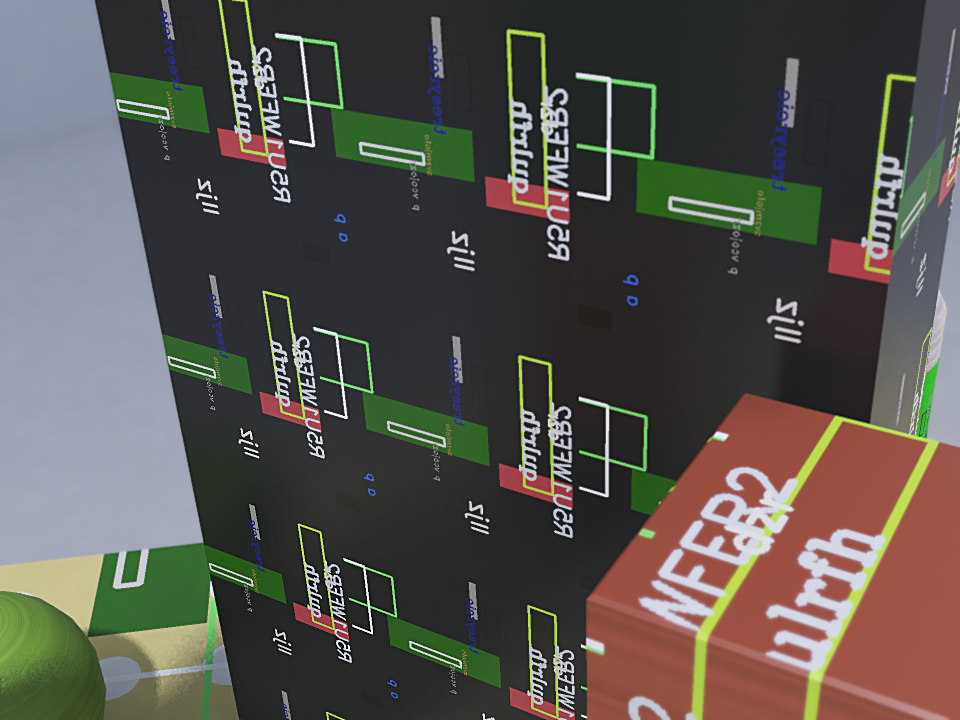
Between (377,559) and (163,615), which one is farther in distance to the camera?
(163,615)

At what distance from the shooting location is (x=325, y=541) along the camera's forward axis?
363 millimetres

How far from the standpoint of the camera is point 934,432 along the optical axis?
2009 millimetres

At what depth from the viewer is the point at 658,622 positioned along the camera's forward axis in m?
0.196

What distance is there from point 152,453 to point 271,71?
185.0cm

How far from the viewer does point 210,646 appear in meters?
0.483

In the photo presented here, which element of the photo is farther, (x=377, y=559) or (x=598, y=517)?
(x=377, y=559)

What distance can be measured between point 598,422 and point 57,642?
0.695ft

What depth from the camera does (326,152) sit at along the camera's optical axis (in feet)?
0.965

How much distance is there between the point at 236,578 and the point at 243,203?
13.5 cm

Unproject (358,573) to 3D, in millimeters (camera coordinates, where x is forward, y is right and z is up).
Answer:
(362, -35, -62)

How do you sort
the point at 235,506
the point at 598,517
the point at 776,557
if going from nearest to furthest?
the point at 776,557, the point at 598,517, the point at 235,506

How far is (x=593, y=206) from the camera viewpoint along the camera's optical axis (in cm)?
26.3

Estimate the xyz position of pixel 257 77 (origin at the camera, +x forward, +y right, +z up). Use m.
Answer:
(0.294, -0.052, 0.066)

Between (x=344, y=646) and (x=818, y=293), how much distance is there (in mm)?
201

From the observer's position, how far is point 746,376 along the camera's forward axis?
0.263 metres

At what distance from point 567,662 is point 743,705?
0.469 ft

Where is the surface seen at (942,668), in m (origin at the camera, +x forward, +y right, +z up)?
(0.184, 0.068, -0.045)

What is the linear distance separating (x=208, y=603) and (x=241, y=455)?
6.35 inches

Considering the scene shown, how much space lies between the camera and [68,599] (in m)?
0.511

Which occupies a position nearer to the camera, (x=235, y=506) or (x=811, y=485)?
(x=811, y=485)

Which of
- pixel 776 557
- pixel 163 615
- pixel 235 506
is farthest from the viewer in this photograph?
pixel 163 615

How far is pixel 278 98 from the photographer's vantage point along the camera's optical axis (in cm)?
29.4
